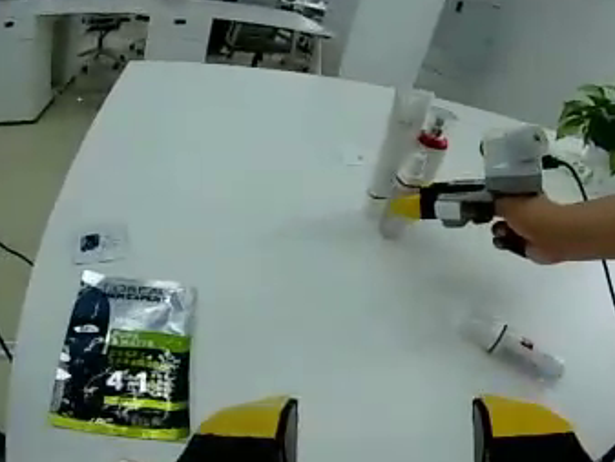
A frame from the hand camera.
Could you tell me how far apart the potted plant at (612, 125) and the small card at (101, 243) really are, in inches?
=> approx. 48.1 inches
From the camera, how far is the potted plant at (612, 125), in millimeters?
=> approx. 826 millimeters
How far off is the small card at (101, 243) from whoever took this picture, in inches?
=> approx. 14.6 inches
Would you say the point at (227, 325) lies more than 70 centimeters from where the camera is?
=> no
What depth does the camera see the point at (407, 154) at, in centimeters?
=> approx. 46.8 centimeters
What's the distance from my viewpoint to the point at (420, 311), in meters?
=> approx. 0.389 meters
